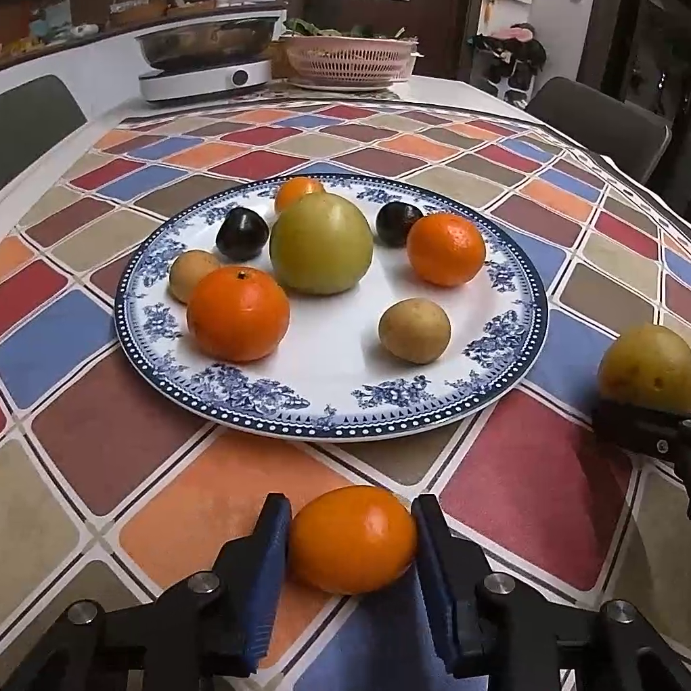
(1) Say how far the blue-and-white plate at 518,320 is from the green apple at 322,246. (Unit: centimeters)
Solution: They're about 9.5 cm apart.
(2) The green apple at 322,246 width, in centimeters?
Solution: About 4.7 cm.
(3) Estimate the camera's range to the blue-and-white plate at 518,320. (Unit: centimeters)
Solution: Approximately 18.0 cm.
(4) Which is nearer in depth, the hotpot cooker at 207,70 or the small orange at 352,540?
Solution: the small orange
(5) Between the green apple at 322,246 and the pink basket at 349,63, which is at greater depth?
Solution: The pink basket is farther.
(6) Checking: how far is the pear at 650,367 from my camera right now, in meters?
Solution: Estimated at 0.129 m.
